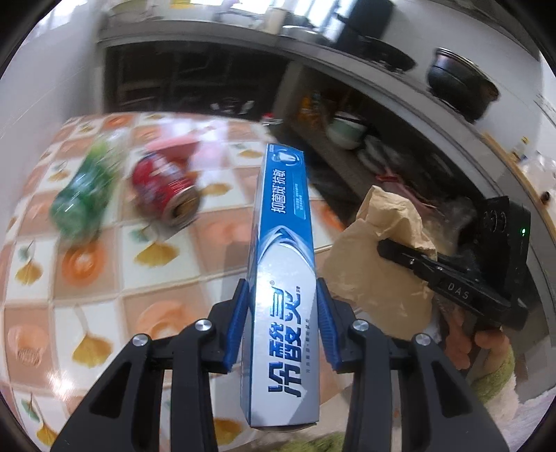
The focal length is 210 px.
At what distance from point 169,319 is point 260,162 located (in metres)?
0.316

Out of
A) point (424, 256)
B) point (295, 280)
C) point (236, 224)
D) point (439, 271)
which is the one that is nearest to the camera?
point (295, 280)

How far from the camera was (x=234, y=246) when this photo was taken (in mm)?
256

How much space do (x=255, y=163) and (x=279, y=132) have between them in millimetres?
788

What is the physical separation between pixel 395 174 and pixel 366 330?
0.720m

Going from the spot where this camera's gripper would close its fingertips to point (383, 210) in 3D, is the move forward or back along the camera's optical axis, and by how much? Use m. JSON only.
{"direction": "forward", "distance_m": 0.037}

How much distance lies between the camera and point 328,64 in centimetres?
60.7

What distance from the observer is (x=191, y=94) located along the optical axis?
3.556 feet

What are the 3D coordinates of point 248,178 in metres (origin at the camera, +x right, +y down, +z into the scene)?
(-0.049, -0.094, 0.350)

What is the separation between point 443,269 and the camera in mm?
131

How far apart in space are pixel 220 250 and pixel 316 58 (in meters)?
0.856

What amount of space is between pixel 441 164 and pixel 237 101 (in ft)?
3.792

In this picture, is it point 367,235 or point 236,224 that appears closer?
point 367,235

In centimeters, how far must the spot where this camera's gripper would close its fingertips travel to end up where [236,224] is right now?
16.5

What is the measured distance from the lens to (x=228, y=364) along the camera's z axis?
0.061 m

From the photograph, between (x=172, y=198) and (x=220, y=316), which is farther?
(x=172, y=198)

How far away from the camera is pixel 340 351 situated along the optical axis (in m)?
0.064

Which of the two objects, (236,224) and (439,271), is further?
(236,224)

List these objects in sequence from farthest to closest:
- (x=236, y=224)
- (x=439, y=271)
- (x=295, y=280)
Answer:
(x=236, y=224) > (x=439, y=271) > (x=295, y=280)

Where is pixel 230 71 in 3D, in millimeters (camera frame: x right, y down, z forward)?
(-295, -1024, 1041)

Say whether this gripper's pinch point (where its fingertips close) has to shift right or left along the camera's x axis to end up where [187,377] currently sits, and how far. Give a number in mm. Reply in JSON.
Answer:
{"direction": "left", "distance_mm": 26}

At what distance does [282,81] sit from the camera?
0.914 meters

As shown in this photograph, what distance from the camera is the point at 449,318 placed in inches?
19.58

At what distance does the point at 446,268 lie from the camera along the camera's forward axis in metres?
0.131

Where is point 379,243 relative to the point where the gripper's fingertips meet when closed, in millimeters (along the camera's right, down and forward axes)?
(96, -26, 54)

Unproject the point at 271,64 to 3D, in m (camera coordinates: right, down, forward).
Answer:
(-0.040, -1.119, 1.081)
